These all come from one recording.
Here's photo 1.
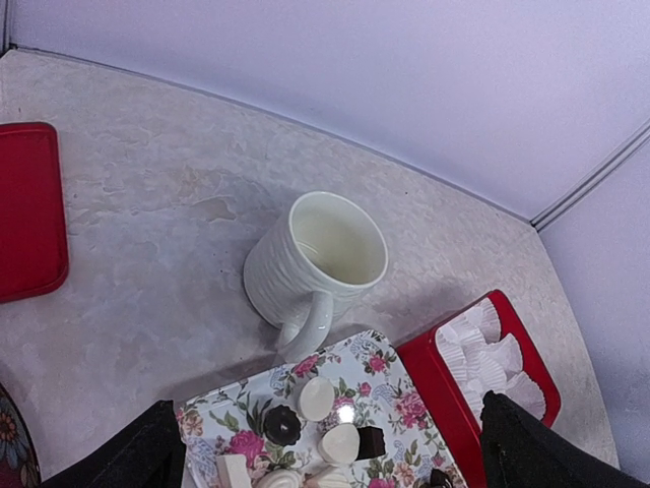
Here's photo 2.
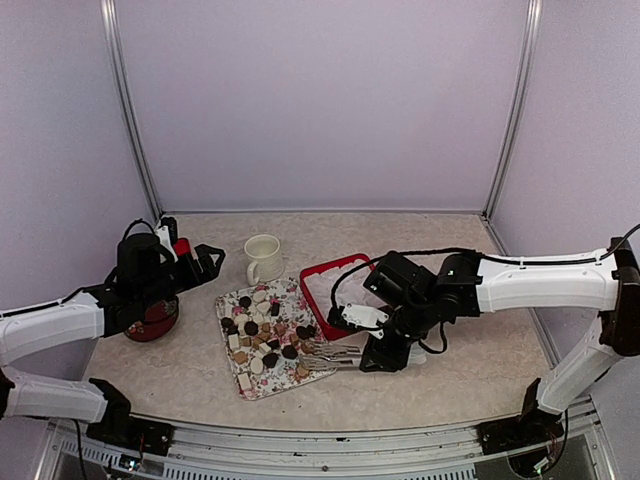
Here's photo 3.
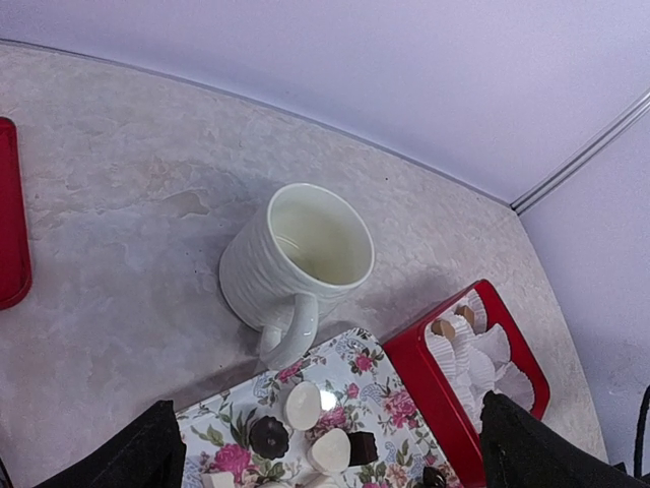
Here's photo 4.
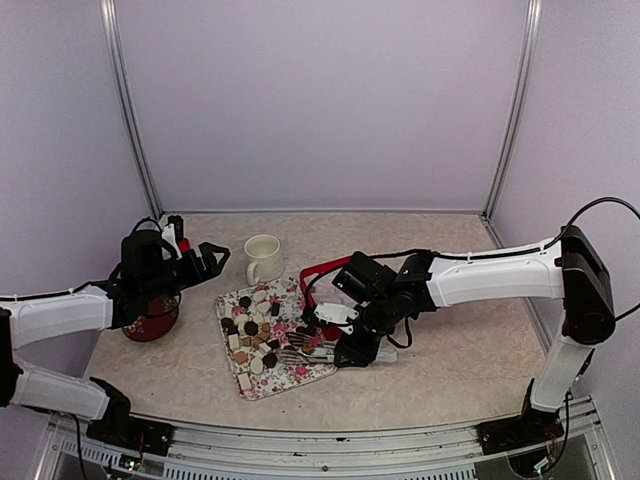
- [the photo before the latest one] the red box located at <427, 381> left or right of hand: Right
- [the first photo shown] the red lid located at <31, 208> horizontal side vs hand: Left
